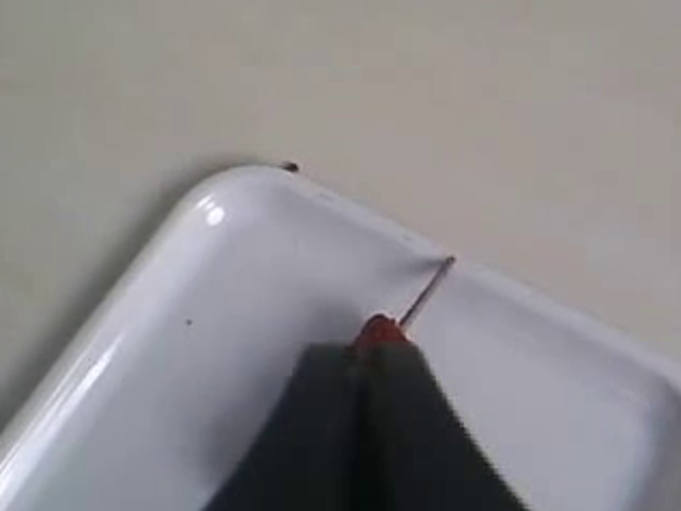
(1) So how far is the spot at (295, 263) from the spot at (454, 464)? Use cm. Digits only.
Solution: 27.7
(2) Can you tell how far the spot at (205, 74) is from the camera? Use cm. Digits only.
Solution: 41.3
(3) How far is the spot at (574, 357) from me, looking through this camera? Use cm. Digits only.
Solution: 33.6
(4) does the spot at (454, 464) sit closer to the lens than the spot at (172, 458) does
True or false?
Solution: True.
